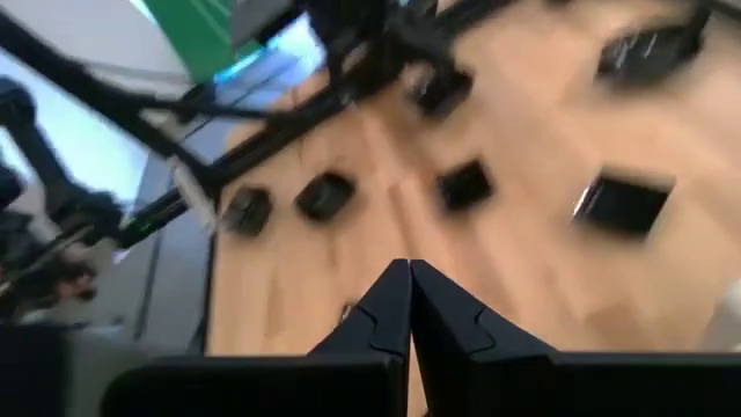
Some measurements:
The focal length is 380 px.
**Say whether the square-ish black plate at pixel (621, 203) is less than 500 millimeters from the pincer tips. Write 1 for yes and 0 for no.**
1

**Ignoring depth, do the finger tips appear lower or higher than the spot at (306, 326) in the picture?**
higher

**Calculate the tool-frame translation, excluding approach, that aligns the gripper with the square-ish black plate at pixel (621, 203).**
right 211 millimeters; down 59 millimeters

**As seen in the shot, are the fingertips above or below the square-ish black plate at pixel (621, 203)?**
below

